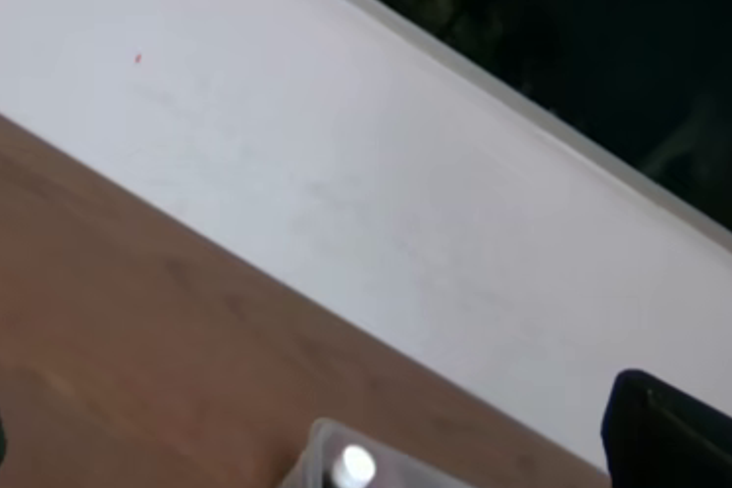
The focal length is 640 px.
how far should the hand go to the side and up or down to be in front of the round white cap @ (354, 463)
A) 5.2 centimetres to the right, 34.0 centimetres up
B) 5.2 centimetres to the right, 34.0 centimetres down
C) 5.2 centimetres to the left, 34.0 centimetres up
D) 5.2 centimetres to the left, 34.0 centimetres down
B
Give me the depth of the round white cap @ (354, 463).
A) 49.2 centimetres
B) 29.4 centimetres
A
